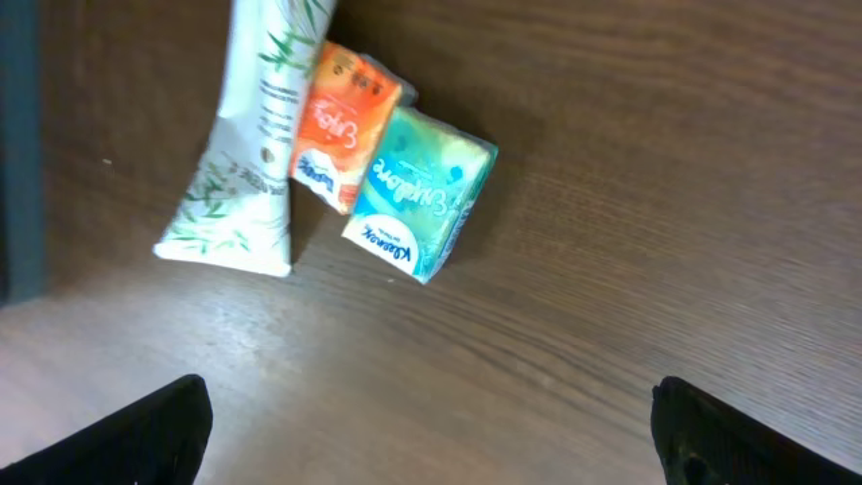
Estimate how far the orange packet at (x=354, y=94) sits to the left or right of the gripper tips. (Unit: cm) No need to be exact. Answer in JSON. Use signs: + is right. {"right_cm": -4}
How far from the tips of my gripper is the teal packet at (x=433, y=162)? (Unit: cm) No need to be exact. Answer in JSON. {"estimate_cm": 13}
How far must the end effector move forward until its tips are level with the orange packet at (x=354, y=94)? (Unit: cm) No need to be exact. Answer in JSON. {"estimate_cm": 15}
